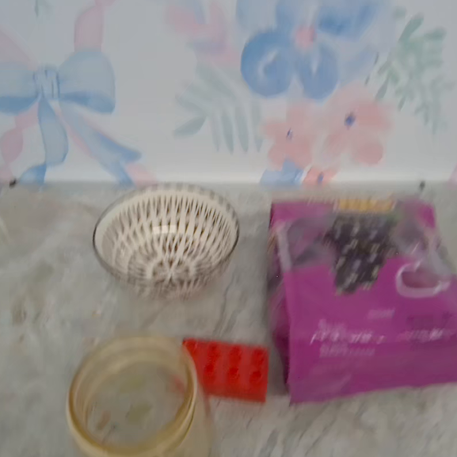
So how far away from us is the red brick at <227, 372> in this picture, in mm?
about 258 mm
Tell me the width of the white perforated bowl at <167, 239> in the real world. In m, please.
about 0.117 m
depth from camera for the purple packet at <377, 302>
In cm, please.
about 23.6 cm
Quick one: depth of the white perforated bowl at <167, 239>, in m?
about 0.340 m
